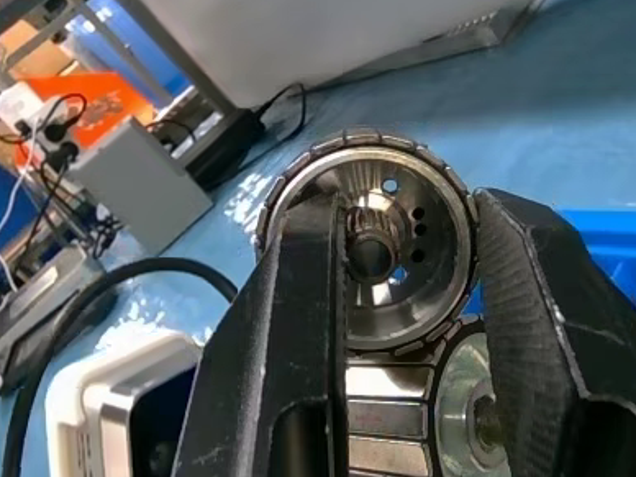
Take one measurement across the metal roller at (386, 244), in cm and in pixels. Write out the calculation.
Actual size ~ 3.6 cm
Edges: (301, 154), (456, 317)
Size in pixels = sqrt((456 - 301)**2 + (317 - 154)**2) = 225 px
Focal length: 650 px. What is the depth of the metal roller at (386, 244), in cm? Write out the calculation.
Distance from the camera = focal length * actual size / size in pixels = 650 * 3.6 / 225 = 10.4 cm
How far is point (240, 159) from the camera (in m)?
1.022
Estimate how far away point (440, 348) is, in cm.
10.6
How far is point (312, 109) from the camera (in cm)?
99.2
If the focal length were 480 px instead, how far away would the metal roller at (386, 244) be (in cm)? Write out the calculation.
Distance from the camera = focal length * actual size / size in pixels = 480 * 3.6 / 225 = 7.7 cm
